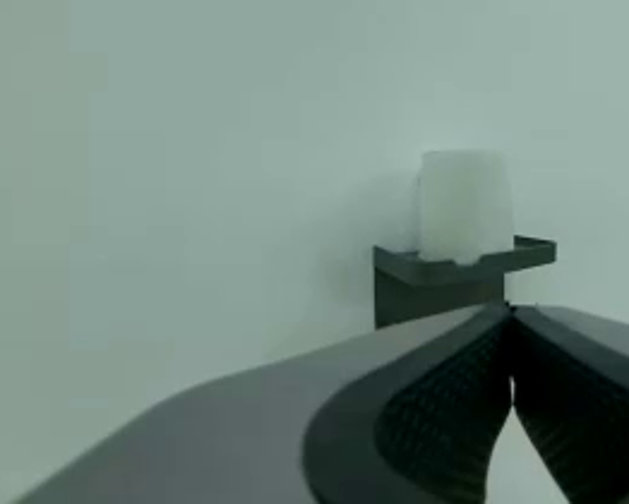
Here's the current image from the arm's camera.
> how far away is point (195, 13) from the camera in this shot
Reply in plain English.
The depth is 30.5 cm.
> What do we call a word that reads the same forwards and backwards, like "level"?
A word that reads the same in both directions is called a palindrome.
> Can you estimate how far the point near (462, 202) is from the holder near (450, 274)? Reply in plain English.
Approximately 6.3 cm.
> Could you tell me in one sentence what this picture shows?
A whitish, slightly tapered object sits in a dark holder against a pale, plain background, with the dark jaws of a gripper in the foreground.
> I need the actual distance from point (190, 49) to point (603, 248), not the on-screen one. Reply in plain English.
About 62.3 cm, straight-line.
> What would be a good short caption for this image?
Gripper facing a white object in a dark holder
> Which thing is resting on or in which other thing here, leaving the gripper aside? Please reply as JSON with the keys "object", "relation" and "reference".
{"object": "whitish tapered object", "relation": "in", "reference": "dark holder"}
